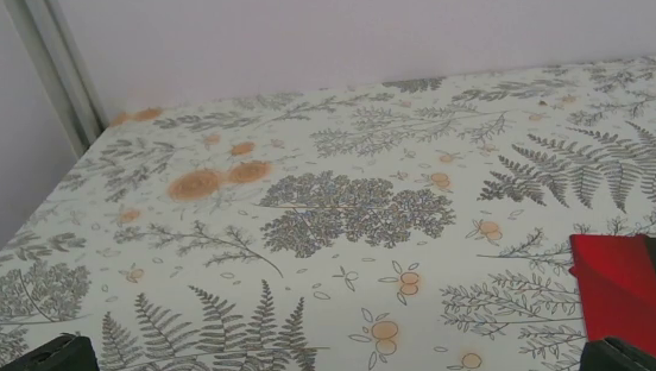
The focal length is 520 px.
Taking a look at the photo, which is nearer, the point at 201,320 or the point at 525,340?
the point at 525,340

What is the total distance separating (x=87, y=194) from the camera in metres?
0.39

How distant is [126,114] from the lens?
51.4 cm

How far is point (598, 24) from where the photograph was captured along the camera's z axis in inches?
17.72

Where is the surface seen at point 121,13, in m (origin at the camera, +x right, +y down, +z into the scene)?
(-0.188, -0.156, 0.464)

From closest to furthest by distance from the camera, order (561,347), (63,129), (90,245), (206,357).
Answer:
(561,347) < (206,357) < (90,245) < (63,129)

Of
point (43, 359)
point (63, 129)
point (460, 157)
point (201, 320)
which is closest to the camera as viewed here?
point (43, 359)

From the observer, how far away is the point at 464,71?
18.95 inches

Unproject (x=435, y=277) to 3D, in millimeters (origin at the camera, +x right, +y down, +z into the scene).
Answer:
(57, 49, 273)

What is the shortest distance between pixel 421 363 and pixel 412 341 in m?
0.01

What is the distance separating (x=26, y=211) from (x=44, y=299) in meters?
0.15

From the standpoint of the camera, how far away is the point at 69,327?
0.28 m

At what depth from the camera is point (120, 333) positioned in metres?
0.27

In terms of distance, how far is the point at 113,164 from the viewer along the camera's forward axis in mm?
430

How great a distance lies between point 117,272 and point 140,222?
0.163ft

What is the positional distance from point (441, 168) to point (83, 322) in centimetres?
24.3

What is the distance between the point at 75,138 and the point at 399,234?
357 millimetres

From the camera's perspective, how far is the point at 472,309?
25.2cm

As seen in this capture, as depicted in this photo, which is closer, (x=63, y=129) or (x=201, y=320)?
(x=201, y=320)

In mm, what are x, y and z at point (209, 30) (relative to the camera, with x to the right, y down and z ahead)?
(-109, -142, 470)

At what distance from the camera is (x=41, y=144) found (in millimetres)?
452

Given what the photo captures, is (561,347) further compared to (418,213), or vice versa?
(418,213)

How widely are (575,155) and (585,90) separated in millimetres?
102
